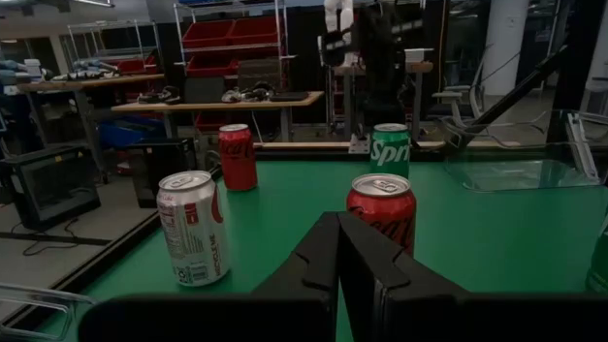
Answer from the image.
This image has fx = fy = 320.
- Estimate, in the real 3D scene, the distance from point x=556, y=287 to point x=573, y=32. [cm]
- 55.3 cm
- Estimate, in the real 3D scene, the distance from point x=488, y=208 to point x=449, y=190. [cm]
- 8.5 cm
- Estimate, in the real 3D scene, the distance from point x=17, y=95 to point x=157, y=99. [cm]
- 146.3 cm
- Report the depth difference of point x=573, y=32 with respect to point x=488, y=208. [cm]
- 11.3 cm
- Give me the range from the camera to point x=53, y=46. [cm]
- 399.5 cm
